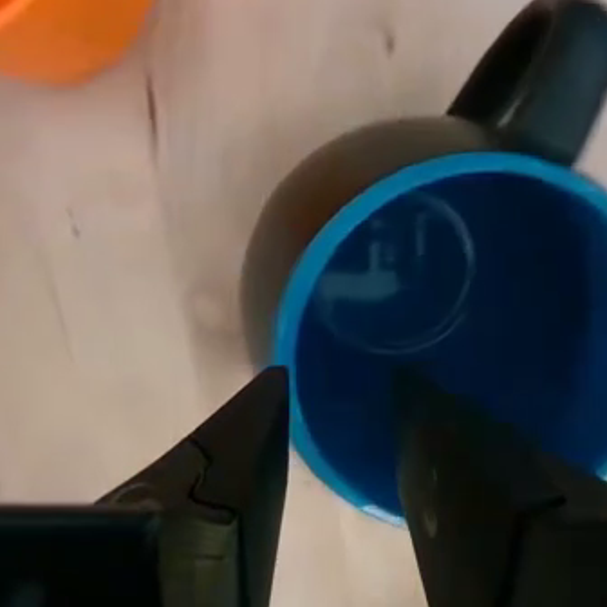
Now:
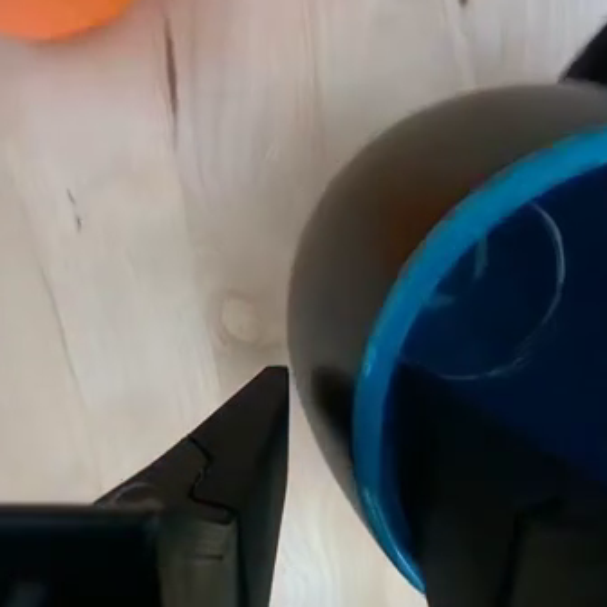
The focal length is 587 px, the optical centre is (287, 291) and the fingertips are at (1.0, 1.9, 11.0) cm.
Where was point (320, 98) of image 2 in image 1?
[274, 125]
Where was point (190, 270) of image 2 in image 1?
[169, 268]
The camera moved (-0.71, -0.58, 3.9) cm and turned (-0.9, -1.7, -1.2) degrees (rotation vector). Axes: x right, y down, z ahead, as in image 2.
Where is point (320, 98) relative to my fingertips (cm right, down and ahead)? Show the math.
Same point in image 1: (274, 125)
Lens distortion: small
With the camera's turn undone = (274, 125) rotated by (0.9, 1.7, 1.2) degrees = (295, 115)
Parallax in x = 295 - 320 = -25 px
Pixels from centre = 295 - 287 = 8 px
Depth = (focal length · move right - pixels from centre · move ahead) / parallax = (587 · (-0.71) - 8 · 3.9) / (-25) = (-416.77 - 31.2) / (-25) = -447.97 / (-25) = 17.9 cm
Right of the camera = (x - centre x) · depth / focal length = (320 - 287) · 17.9 / 587 = 1.0 cm
Down from the camera = (y - centre y) · depth / focal length = (98 - 291) · 17.9 / 587 = -5.9 cm
From the fingertips = (right, down, depth) - fingertips = (1.0, -5.9, 17.9) - (1.0, 1.9, 11.0) = (0.0, -7.8, 6.9) cm
Is that point where the fingertips would close? no
